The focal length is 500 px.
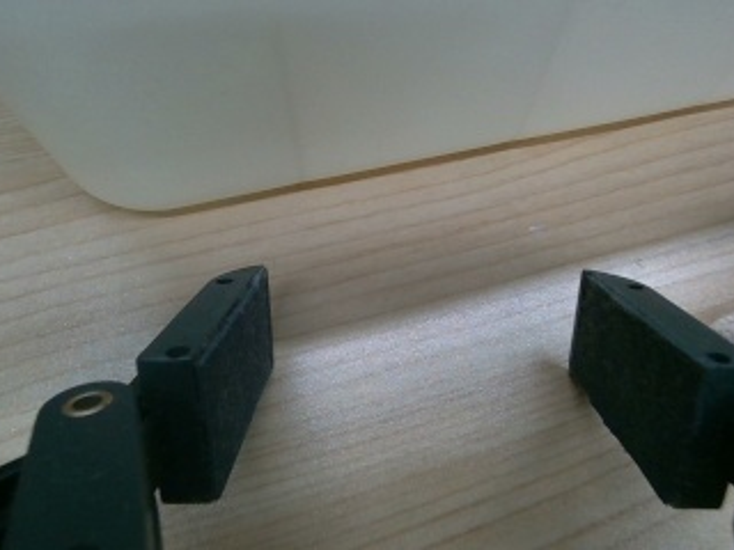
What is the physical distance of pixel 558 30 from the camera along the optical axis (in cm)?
10.2

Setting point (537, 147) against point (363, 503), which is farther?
point (537, 147)

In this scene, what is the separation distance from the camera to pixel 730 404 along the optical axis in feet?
0.21

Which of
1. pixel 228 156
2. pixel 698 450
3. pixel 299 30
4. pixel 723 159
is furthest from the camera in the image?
pixel 723 159

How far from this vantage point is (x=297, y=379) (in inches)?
4.16

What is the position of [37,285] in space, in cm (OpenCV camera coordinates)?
(-7.6, 0.2, 11.6)

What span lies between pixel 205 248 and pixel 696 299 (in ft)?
0.39

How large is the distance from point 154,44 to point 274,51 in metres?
0.02

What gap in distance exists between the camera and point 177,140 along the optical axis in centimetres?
10.3

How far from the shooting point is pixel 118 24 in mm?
78

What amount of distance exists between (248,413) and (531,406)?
5.8 cm

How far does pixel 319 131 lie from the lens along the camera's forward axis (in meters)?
0.11

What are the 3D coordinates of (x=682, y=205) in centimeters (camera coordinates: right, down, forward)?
(8.3, -1.8, 12.9)

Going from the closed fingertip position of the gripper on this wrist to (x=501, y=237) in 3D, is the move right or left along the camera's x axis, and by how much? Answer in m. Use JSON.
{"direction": "right", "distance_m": 0.022}

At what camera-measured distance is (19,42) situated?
3.13 inches

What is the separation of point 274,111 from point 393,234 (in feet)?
0.13

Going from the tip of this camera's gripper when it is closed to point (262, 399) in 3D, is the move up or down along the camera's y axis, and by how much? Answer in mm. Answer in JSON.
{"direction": "down", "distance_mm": 18}

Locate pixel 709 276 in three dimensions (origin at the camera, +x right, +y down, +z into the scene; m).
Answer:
(0.083, 0.000, 0.118)

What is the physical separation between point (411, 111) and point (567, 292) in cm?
5.6

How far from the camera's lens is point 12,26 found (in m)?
0.08

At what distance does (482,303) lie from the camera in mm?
115

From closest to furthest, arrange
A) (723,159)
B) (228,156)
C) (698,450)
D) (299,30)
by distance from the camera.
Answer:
(698,450) → (299,30) → (228,156) → (723,159)

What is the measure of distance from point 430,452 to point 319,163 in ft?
0.23

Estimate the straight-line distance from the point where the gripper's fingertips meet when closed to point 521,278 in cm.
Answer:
2.6

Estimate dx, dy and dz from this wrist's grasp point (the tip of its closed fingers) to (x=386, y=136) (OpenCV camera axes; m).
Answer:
(-0.007, -0.040, 0.005)

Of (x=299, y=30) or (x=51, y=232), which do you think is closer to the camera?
(x=299, y=30)

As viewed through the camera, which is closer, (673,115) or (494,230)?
(494,230)
